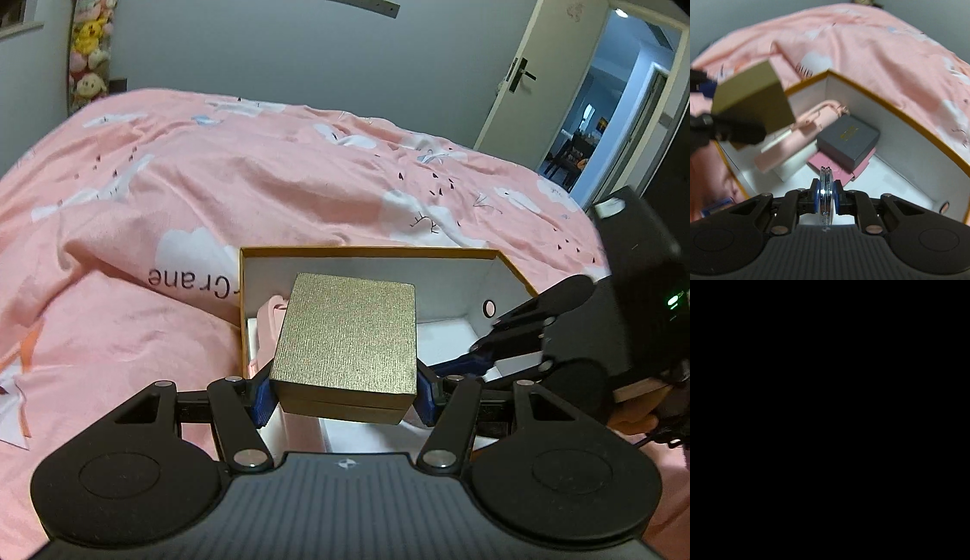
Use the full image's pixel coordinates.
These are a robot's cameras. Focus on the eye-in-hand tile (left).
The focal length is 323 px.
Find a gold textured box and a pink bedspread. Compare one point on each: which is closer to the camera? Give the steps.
Gold textured box: at (345, 340), depth ≈ 12.3 cm
Pink bedspread: at (216, 172), depth ≈ 34.2 cm
Compare the depths: 12.3 < 34.2
Closer: gold textured box
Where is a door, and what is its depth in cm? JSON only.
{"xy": [517, 78], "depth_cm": 148.5}
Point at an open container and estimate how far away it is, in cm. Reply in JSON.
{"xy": [366, 250], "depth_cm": 30.7}
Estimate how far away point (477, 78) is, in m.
1.59
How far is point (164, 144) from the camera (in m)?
0.36
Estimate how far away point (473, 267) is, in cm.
36.0
